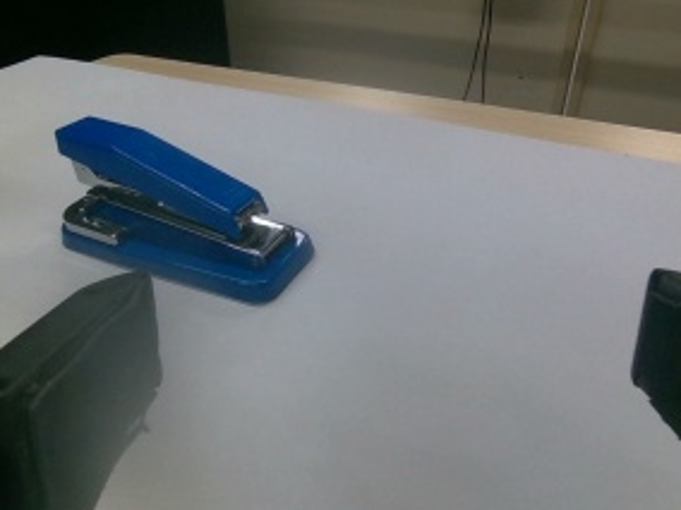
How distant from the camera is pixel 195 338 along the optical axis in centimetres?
21.7

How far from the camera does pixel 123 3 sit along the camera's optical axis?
102.7 centimetres

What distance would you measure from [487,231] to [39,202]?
0.263 m

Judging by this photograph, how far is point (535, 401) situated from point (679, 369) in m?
0.109

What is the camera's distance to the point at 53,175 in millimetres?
342

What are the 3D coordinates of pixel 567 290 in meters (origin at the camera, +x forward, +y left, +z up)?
(0.228, -0.100, -0.016)

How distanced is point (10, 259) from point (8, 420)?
250 mm

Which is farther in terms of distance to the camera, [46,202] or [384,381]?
[46,202]

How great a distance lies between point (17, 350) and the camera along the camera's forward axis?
6.7 cm

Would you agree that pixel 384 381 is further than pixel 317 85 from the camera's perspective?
No

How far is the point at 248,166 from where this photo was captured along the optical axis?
1.113 feet

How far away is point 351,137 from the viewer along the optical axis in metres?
0.367

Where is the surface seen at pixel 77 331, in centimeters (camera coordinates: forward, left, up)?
(7.1, 3.6, -1.0)

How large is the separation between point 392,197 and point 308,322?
10.9 cm

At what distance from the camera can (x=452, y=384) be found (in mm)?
191

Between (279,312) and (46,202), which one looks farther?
(46,202)

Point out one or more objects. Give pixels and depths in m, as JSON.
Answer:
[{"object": "stapler", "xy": [178, 209], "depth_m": 0.240}]

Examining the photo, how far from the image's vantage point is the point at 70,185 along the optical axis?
33.1 centimetres
